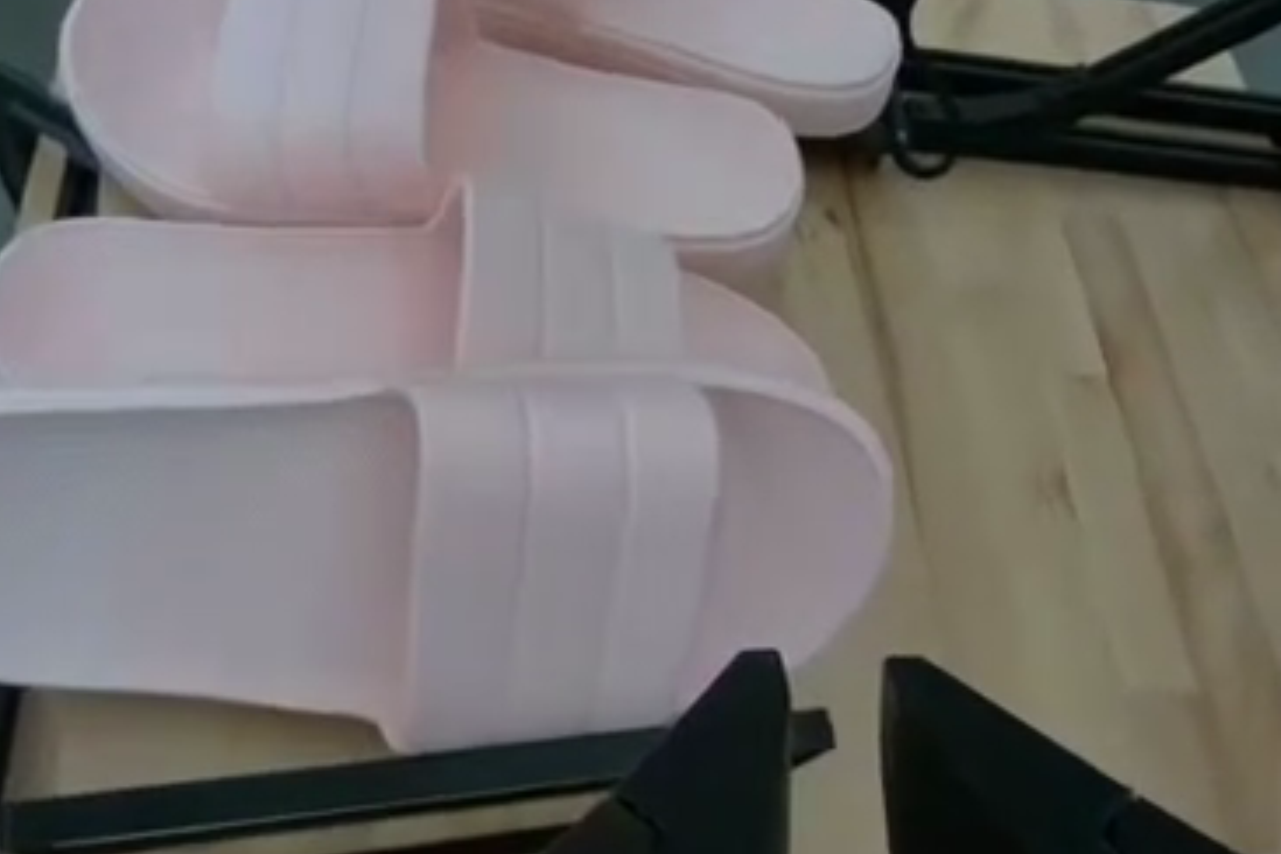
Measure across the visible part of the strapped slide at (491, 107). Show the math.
True size ≈ 25.0 cm
Opposite edges: (62, 64), (790, 138)
Size in the image = √((790 − 62)² + (138 − 64)²) = 732 px
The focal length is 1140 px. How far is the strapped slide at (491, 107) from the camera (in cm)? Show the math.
Depth = focal length × true size / size in the image = 1140 × 25.0 / 732 = 38.9 cm
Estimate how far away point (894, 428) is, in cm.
59.5
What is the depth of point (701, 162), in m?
0.412
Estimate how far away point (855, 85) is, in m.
0.461
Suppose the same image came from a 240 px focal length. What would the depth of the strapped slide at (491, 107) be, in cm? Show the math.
Depth = focal length × true size / size in the image = 240 × 25.0 / 732 = 8.2 cm
